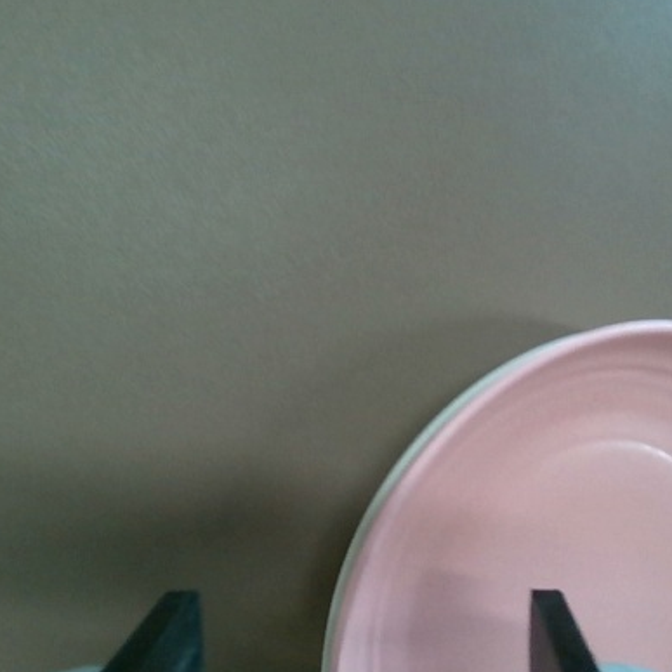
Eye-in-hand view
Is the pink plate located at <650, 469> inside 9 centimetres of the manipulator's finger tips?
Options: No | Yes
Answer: No
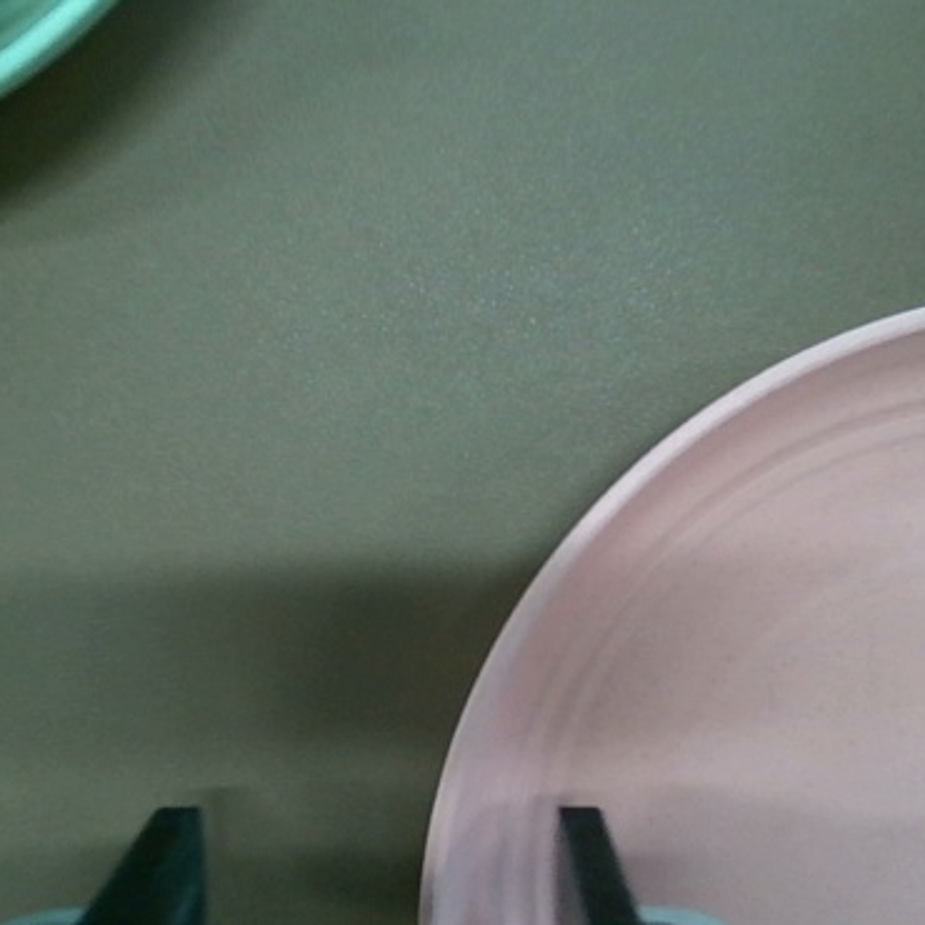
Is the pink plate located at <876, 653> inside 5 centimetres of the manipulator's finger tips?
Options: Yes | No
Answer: No
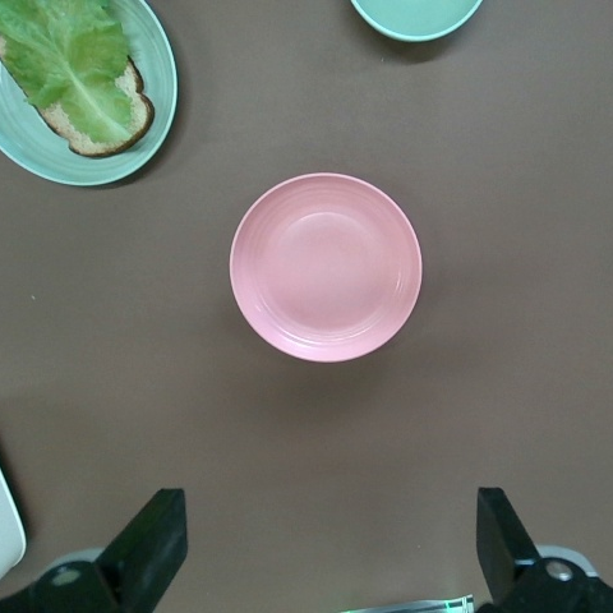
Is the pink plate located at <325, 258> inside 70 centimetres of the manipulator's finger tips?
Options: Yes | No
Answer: Yes
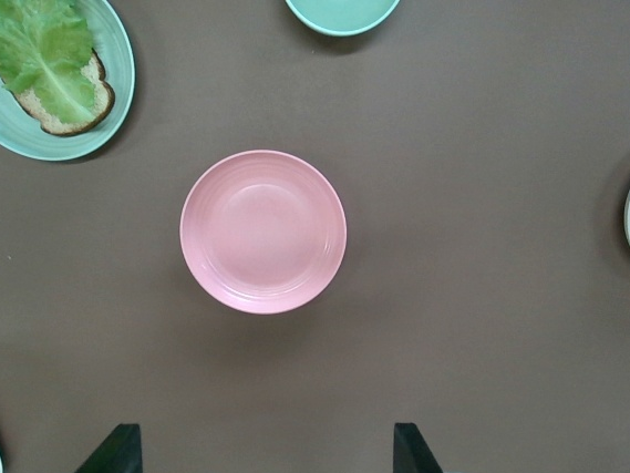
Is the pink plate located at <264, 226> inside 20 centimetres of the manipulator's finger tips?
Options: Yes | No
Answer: No
